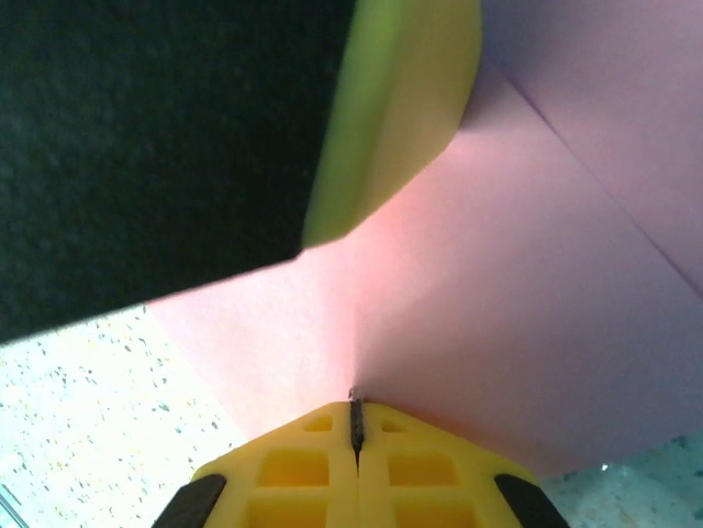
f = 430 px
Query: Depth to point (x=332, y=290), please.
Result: 8.9cm from the camera.
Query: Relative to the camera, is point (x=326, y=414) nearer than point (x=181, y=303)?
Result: yes
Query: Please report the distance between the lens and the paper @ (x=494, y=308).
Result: I'd say 7.4cm.
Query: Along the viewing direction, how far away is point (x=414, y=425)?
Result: Roughly 7.9cm from the viewpoint.
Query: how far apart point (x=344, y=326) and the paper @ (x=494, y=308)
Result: 3.1cm
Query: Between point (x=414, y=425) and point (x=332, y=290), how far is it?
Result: Roughly 3.0cm.
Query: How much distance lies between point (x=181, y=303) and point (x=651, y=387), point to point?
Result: Close to 10.2cm.
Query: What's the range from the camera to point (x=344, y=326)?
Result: Its depth is about 9.0cm.
